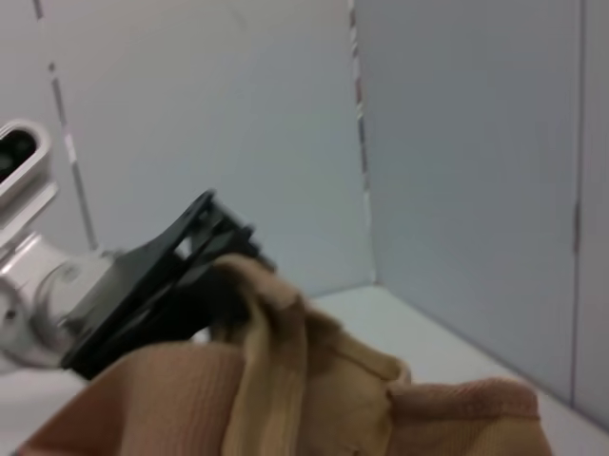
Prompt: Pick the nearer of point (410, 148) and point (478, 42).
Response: point (478, 42)

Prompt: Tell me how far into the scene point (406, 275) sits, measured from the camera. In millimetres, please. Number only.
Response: 840

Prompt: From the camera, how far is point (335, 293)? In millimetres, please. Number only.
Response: 898

